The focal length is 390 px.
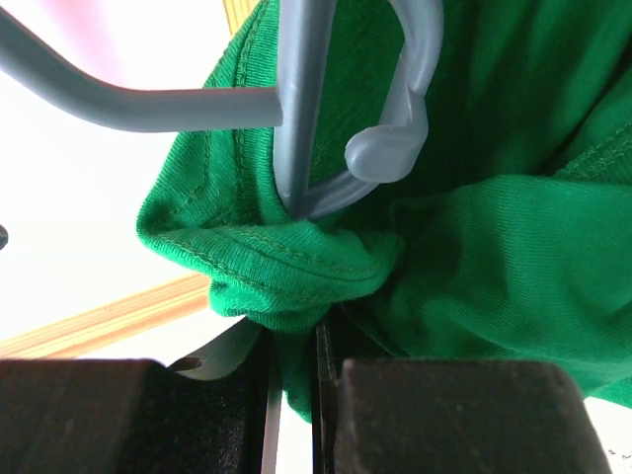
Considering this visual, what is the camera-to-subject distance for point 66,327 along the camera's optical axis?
0.373 metres

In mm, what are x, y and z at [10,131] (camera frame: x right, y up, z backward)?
(-360, 129, -446)

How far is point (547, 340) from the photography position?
95 mm

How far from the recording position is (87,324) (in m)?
0.372

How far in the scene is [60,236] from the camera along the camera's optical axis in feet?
1.767

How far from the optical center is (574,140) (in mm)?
104

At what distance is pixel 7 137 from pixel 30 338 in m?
0.245

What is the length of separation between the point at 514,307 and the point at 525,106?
57mm

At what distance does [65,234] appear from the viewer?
0.540m

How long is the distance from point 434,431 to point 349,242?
2.77 inches

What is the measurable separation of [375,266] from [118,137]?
0.497m

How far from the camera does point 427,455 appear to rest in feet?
0.094

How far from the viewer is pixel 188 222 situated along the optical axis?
94 mm

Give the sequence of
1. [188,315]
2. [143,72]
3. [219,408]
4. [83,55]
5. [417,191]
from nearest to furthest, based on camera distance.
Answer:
[219,408]
[417,191]
[188,315]
[83,55]
[143,72]

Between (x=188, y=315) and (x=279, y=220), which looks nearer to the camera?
(x=279, y=220)

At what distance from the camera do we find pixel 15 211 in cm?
50.4

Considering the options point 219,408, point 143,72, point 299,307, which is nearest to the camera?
point 219,408

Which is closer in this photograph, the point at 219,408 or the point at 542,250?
the point at 219,408

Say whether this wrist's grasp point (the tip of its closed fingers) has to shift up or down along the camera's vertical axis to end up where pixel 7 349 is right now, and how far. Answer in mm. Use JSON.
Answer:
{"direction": "down", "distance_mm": 83}

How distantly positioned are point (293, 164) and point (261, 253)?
21mm

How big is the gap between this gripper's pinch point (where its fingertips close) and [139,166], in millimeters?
458

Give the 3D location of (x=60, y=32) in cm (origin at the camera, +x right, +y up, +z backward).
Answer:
(-29.0, 23.6, -43.0)

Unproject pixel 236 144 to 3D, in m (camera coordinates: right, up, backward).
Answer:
(-0.020, 0.024, -0.093)

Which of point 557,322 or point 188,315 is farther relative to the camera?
point 188,315

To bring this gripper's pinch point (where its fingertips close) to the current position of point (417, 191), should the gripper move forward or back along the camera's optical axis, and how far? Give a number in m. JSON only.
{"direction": "back", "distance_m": 0.024}

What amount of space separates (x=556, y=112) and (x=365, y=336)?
8.1 centimetres

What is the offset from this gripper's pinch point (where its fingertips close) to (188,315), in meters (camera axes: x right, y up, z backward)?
(-0.122, -0.053, -0.230)
